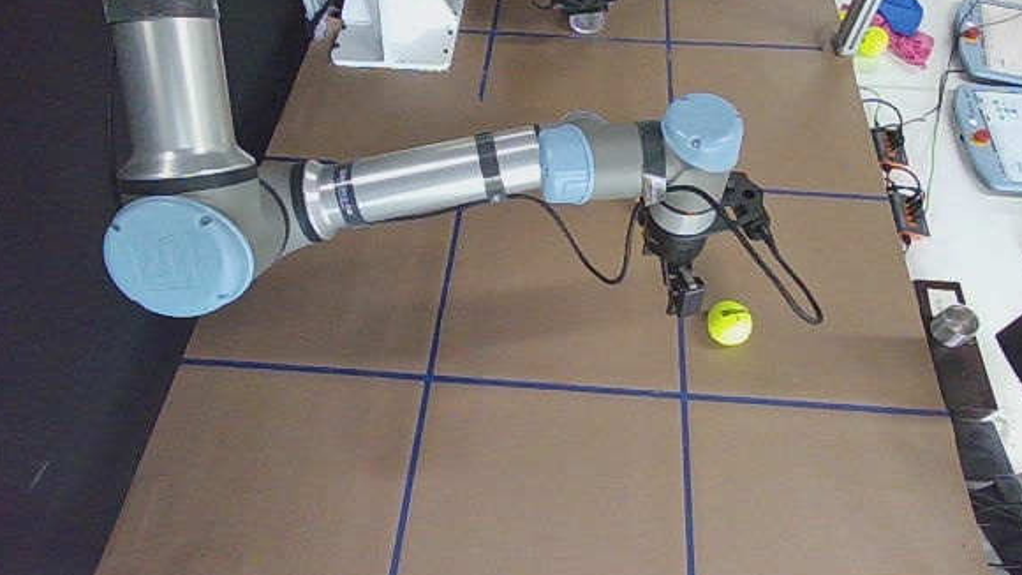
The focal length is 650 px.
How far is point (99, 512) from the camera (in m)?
1.006
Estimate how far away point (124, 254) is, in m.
0.563
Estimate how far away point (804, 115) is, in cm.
134.0
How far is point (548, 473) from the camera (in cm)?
94.2
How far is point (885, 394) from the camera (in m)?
1.004
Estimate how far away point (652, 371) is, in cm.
102.8
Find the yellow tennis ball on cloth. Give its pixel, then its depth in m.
(874, 41), 1.551 m
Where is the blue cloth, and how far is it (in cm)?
(901, 9), 164.7 cm
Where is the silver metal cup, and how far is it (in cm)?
(955, 325), 108.2 cm
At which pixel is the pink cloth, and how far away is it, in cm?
(918, 46), 158.0 cm
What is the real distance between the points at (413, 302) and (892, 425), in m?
0.771
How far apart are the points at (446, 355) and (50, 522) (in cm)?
58.4
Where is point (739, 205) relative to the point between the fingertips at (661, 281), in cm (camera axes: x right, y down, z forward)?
6.7, -10.3, -12.8
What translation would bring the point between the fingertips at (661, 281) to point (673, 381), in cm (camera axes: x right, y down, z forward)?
4.5, 17.7, 15.2
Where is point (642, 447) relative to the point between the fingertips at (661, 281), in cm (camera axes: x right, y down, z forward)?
-1.3, 25.7, 9.4
